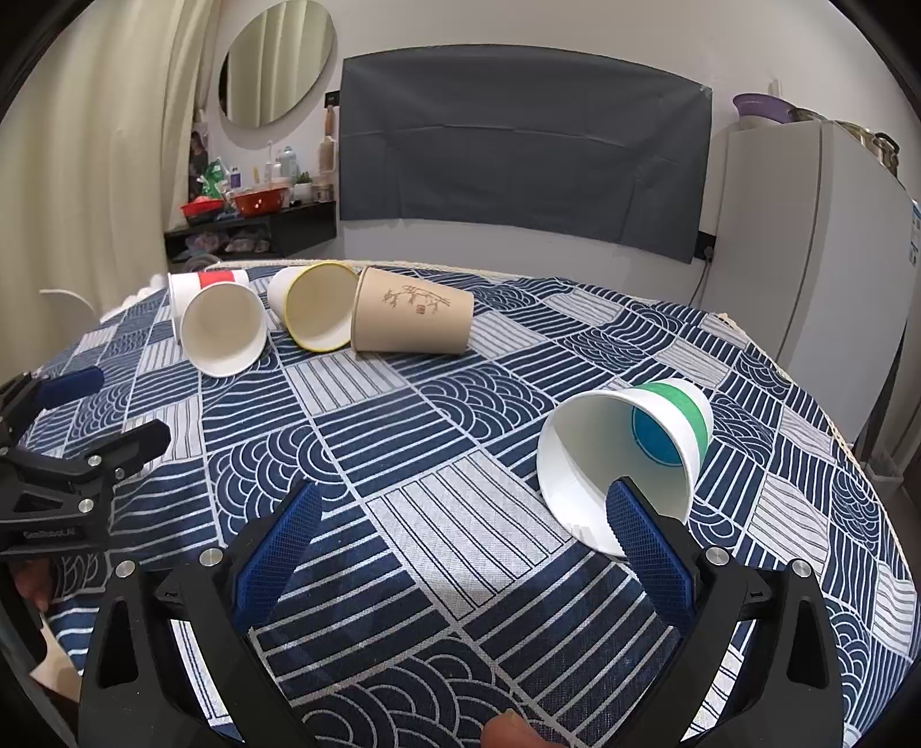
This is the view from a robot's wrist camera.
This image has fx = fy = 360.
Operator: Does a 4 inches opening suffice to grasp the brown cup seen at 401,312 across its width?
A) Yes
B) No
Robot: A
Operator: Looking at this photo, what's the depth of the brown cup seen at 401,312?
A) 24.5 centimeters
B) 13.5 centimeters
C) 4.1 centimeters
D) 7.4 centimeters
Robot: A
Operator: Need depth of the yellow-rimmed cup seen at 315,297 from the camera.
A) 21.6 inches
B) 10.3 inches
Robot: B
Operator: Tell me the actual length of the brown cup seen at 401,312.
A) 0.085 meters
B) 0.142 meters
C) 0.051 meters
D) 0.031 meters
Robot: A
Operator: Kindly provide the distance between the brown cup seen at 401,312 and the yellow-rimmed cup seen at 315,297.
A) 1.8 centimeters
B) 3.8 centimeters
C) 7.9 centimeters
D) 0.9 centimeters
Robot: C
